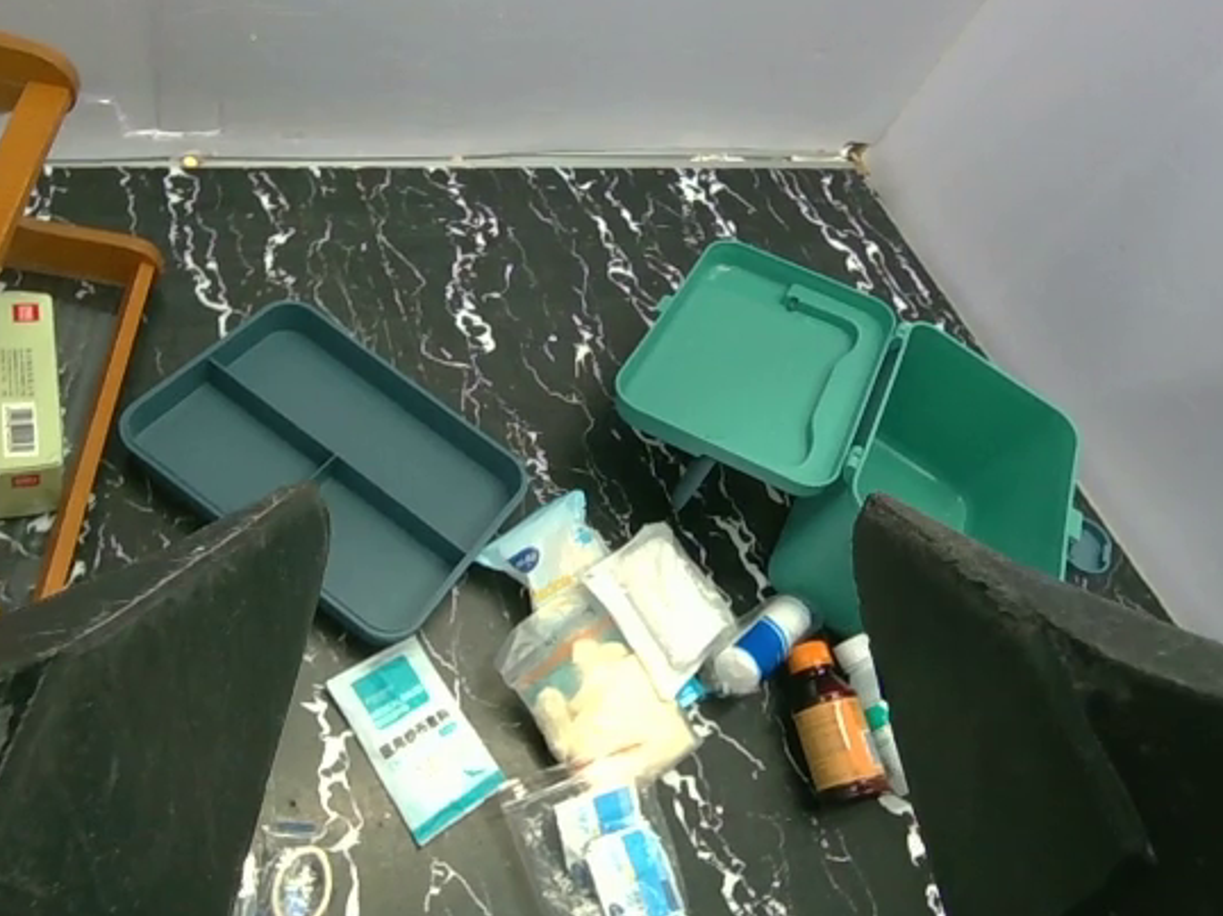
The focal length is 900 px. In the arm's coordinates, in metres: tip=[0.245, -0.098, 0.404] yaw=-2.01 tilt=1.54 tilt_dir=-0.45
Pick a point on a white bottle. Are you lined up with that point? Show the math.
White bottle: pixel (739, 667)
Going straight down, the gripper lands at: (295, 885)
Error right in the image ~ 0.239 m
Error up in the image ~ 0.133 m
Image right, in the arm's axes = (cos(yaw), sin(yaw)) = (cos(-2.01), sin(-2.01)) = (-0.425, -0.905)
Image up, in the arm's axes = (-sin(yaw), cos(yaw)) = (0.905, -0.425)
Move = error right * image right + error up * image up = 0.239 * (-0.425, -0.905) + 0.133 * (0.905, -0.425) = (0.019, -0.273) m
New position = tip + move = (0.245, -0.098) + (0.019, -0.273) = (0.264, -0.371) m
Distance to move = sqrt(0.019**2 + (-0.273)**2) = 0.274 m
Lined up (within 0.02 m)? 0.274 >= 0.02, so no
